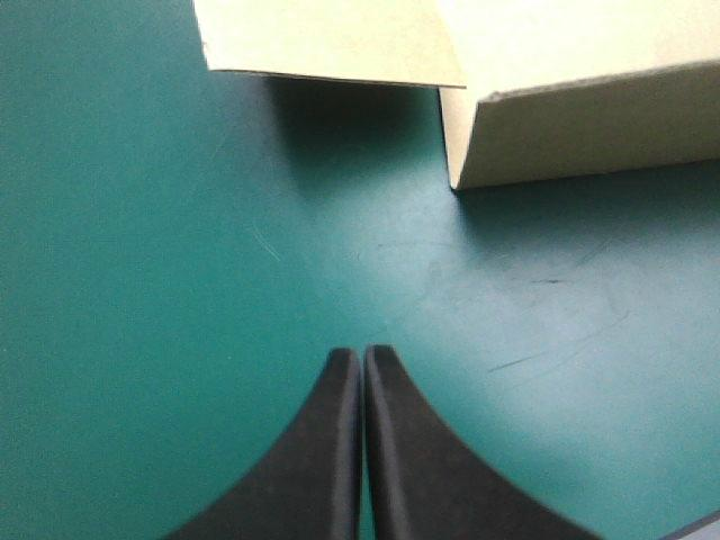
**Relative to the camera, is the surface at x=491, y=341 farther off than the surface at x=309, y=41? Answer yes or no.**
Yes

**the depth at the surface at x=379, y=276? (in millimeters) Number only.**
201

**Camera distance of the surface at x=156, y=192? (in millimeters) Number only.**
219

**Guess how far the surface at x=496, y=285 is from the lens. (in millimeters) Number only.**
195

**I'm checking: the surface at x=96, y=268 further than 500 mm from the camera? Answer yes or no.**
No

